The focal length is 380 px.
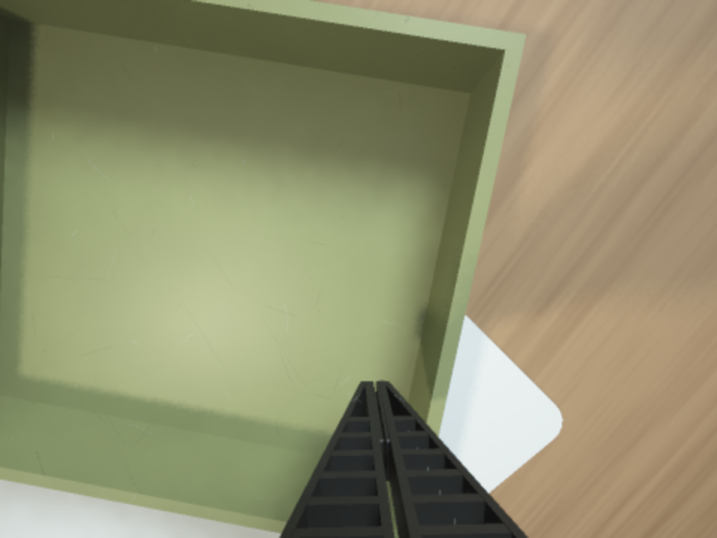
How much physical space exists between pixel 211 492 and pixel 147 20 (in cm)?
19.1

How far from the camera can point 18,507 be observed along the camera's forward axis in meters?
0.209

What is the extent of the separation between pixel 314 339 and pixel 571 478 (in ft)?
0.489

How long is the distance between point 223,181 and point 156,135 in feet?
0.122

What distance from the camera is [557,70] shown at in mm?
171

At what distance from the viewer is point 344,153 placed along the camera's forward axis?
0.573ft

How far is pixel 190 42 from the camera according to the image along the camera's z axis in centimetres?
16.3

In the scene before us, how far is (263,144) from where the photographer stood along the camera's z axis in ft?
0.575

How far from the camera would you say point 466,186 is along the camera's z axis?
0.145 m

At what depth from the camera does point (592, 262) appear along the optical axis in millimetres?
182

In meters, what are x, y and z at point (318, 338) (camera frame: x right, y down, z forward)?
(-0.020, 0.034, 0.187)

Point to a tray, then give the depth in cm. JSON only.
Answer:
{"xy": [171, 236], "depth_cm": 18.2}

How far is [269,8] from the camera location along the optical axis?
0.125m

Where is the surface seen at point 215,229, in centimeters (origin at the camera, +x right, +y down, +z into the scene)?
(-6.8, -1.9, 18.1)
